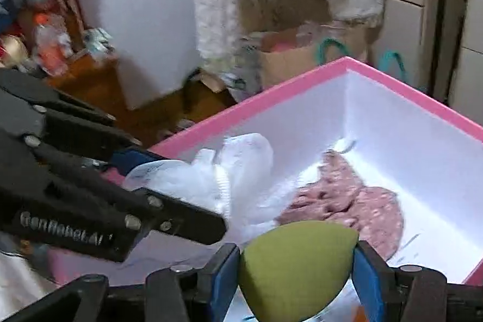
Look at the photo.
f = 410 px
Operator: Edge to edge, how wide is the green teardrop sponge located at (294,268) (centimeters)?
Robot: It's about 4.4 centimeters across.
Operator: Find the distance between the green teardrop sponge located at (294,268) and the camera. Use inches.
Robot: Roughly 5.4 inches.
